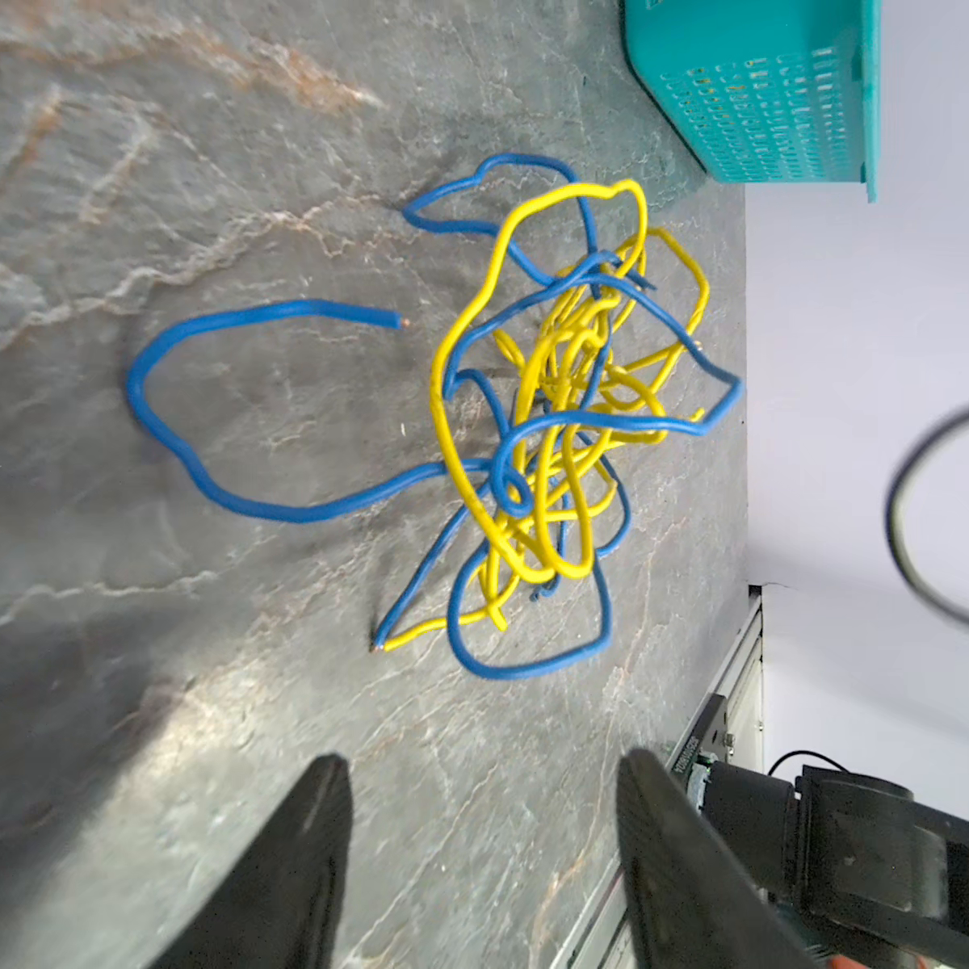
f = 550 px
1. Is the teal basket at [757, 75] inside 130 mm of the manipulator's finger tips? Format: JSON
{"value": false}
